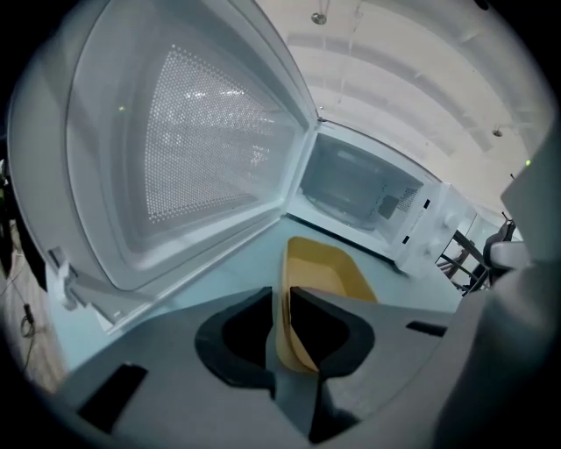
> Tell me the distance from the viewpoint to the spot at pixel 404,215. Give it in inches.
10.5 in.
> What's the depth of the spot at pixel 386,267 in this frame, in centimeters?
29.4 cm.
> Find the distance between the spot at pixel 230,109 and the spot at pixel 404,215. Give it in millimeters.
406 mm.
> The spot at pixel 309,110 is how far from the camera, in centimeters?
18.3 cm.
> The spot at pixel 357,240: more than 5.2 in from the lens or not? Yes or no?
Yes.
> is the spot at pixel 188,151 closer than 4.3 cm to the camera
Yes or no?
No.
